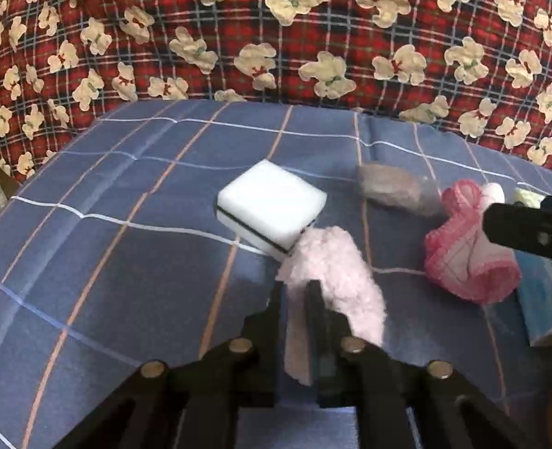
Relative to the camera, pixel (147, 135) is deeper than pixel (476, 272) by sixteen centimetres.
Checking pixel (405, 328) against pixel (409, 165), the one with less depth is pixel (405, 328).
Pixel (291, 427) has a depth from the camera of eleven centimetres.
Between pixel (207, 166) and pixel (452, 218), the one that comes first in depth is pixel (452, 218).
